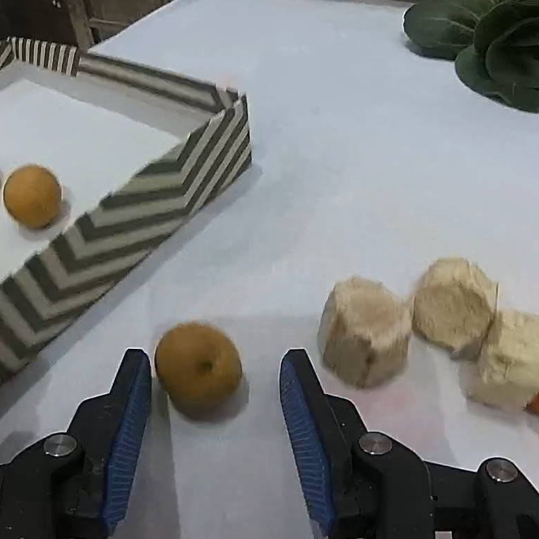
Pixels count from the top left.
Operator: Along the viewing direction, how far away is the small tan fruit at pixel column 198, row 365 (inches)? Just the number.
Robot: 4.4
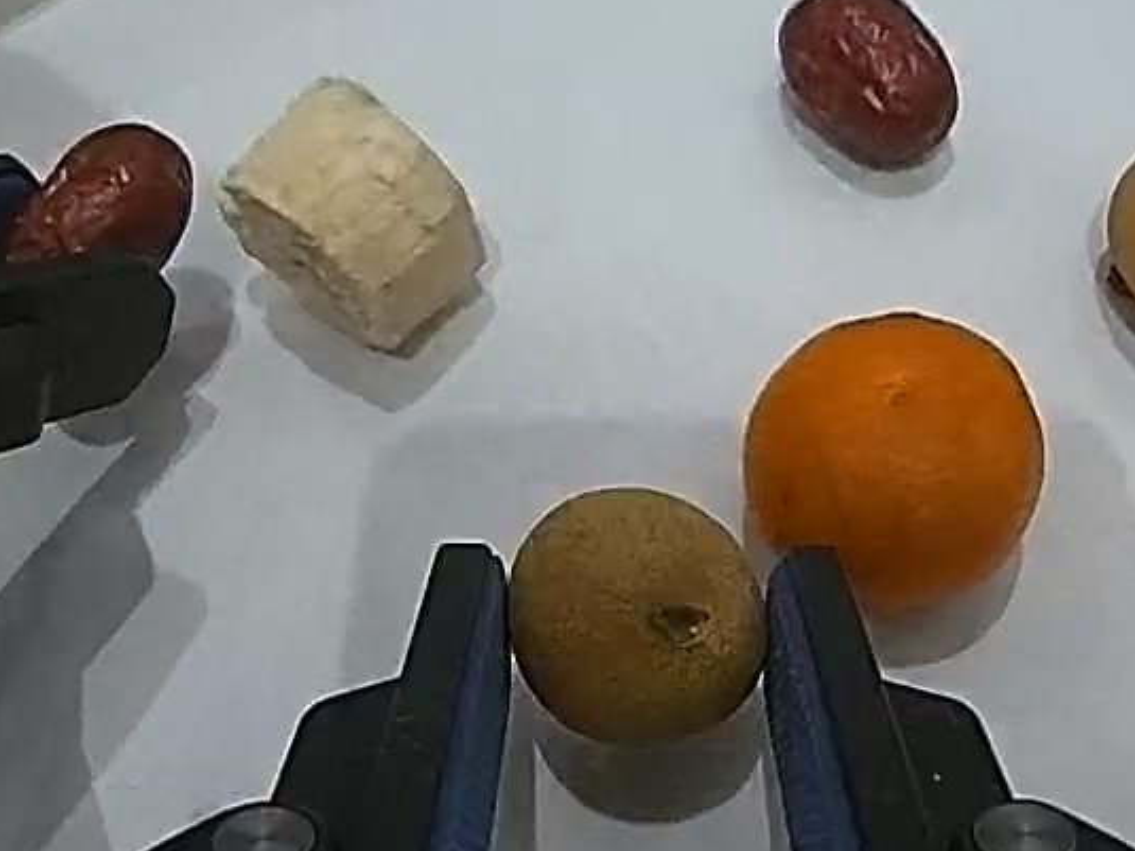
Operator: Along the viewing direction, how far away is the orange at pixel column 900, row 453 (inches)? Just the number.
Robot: 4.9
